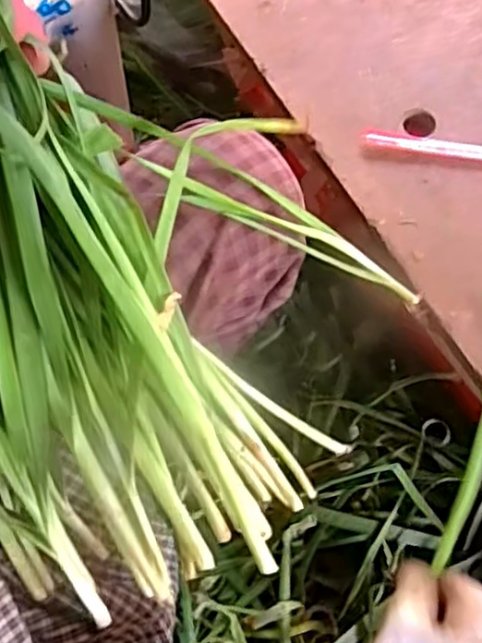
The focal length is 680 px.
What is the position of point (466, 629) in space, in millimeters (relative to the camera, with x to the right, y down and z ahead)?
(105, 142, 332)

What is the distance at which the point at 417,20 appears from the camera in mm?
473

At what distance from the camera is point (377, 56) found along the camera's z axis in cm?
46.5

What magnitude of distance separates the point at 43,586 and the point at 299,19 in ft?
1.303

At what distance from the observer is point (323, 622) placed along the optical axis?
57.3 centimetres

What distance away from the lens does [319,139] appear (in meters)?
0.445

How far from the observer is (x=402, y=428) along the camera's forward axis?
2.100ft

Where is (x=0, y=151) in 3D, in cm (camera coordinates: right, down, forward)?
(-10.6, -7.5, 29.3)

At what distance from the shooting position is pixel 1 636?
32.6cm

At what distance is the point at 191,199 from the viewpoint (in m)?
0.344

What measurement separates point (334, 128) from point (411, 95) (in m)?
0.059

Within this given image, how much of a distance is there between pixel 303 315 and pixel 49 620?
40.4 centimetres

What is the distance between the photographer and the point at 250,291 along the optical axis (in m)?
0.392

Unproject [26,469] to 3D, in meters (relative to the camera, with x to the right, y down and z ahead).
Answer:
(-0.102, 0.069, 0.324)

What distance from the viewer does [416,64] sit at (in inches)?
18.28
